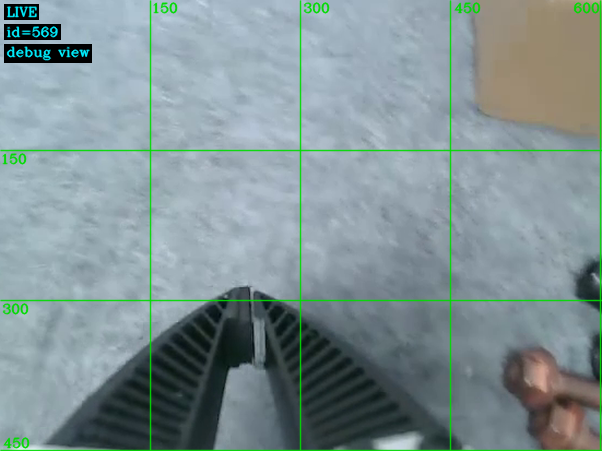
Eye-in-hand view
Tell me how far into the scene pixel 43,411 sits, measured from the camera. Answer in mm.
about 158 mm

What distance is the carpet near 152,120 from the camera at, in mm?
about 219 mm

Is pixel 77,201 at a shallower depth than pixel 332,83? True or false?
true

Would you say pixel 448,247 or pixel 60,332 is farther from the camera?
pixel 448,247

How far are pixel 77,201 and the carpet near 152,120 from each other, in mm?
about 50 mm

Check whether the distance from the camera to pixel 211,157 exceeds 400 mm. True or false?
false

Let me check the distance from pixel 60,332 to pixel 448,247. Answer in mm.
about 151 mm

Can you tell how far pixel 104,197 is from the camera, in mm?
about 198 mm

